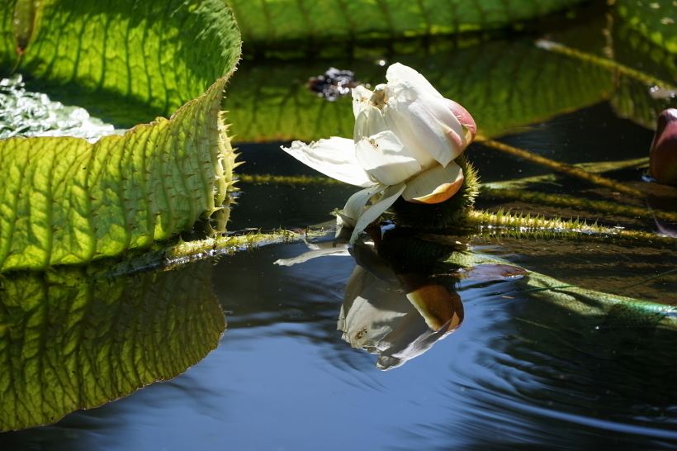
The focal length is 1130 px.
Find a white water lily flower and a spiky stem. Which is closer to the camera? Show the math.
White water lily flower: pixel (395, 147), depth: about 110.5 cm
Spiky stem: pixel (561, 168), depth: about 142.1 cm
Depths: 110.5 < 142.1
Closer to the camera: white water lily flower
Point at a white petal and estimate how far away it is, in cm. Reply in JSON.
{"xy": [332, 159], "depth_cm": 118.5}
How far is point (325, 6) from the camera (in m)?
1.980
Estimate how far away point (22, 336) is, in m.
1.045
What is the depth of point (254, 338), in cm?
102.9
